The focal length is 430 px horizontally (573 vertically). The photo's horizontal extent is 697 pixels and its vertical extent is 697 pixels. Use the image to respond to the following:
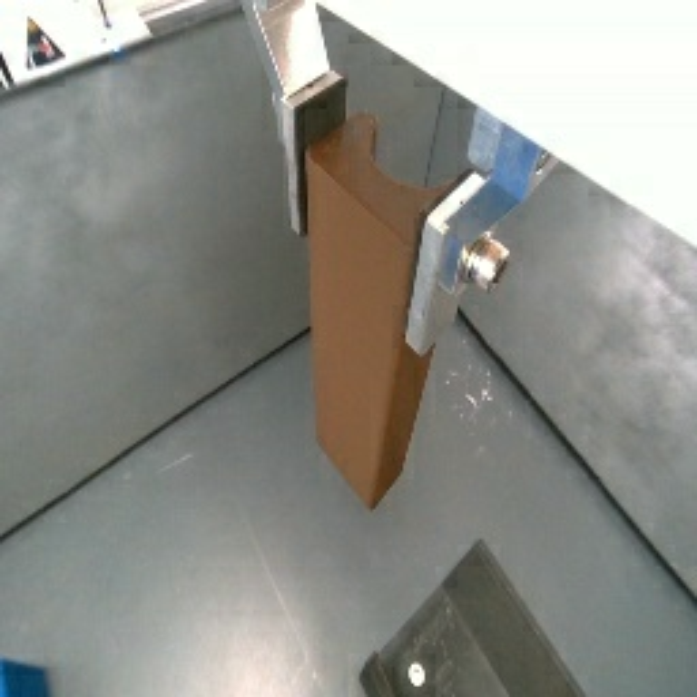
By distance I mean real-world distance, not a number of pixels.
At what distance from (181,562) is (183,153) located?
0.241 m

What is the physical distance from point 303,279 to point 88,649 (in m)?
0.274

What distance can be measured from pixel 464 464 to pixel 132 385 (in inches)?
11.04

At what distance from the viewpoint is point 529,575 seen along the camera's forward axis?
322 mm

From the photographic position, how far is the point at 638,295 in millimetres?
335

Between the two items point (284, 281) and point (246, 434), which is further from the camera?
point (284, 281)

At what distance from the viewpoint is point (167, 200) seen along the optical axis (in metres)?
0.343

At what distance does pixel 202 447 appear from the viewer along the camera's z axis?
36.1cm

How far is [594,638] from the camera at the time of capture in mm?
305

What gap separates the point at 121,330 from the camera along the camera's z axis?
33.9 cm

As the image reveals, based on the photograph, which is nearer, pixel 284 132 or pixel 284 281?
pixel 284 132

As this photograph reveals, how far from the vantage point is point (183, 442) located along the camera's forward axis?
1.188 feet

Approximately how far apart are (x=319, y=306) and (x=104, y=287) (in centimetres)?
23.4

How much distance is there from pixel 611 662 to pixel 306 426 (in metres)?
0.260

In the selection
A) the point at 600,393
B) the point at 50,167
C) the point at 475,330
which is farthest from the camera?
the point at 475,330

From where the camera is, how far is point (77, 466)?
33.6 cm

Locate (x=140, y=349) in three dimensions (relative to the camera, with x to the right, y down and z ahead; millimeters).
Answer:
(-164, -1, 347)

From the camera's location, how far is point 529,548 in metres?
0.331

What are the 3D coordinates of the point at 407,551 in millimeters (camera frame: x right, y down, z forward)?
(51, 115, 328)

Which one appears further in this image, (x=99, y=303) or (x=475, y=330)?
(x=475, y=330)

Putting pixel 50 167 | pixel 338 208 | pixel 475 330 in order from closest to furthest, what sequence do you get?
1. pixel 338 208
2. pixel 50 167
3. pixel 475 330

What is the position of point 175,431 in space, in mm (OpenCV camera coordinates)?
(-142, 52, 366)

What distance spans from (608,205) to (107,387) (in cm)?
42.5
